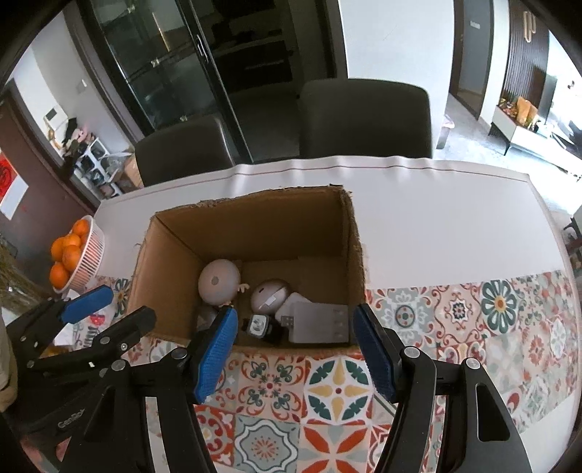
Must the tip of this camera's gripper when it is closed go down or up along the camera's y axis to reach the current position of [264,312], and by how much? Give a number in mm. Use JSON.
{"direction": "down", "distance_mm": 44}

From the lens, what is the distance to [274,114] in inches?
78.99

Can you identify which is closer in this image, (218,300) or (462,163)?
(218,300)

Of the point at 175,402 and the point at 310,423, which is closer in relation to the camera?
the point at 175,402

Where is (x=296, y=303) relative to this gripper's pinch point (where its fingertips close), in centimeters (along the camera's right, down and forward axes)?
(0.2, 2.4, 12.3)

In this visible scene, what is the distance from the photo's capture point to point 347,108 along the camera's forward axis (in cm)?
49.6

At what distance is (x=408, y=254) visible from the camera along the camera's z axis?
31.6 cm

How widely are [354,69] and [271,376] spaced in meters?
1.27

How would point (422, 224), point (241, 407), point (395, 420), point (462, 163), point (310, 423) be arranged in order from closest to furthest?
point (395, 420) → point (310, 423) → point (241, 407) → point (422, 224) → point (462, 163)

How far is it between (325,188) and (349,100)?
0.45m

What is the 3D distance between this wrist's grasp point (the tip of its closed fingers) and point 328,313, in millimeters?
134

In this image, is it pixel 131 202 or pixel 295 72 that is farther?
pixel 295 72

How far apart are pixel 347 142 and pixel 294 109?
185.4cm

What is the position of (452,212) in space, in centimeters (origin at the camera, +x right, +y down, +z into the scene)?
(29.1, -7.1, 33.5)

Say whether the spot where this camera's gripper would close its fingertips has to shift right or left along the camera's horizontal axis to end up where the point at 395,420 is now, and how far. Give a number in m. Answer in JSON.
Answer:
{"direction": "right", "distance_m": 0.031}

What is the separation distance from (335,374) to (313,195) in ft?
0.72

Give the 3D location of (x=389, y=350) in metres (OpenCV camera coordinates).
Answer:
(0.038, 0.039, 0.077)

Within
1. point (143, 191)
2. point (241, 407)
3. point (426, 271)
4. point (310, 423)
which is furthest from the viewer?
point (143, 191)

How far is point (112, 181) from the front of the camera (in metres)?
1.27

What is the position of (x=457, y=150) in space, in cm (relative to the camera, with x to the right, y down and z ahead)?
(140.7, -86.1, 141.4)

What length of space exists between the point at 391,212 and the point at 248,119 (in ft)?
7.38

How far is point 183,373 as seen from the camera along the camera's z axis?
0.07 m

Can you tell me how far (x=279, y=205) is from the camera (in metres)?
0.23

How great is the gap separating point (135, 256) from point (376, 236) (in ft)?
1.66

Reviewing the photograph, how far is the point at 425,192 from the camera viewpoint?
0.37 m

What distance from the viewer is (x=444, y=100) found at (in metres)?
0.87

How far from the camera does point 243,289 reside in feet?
1.01
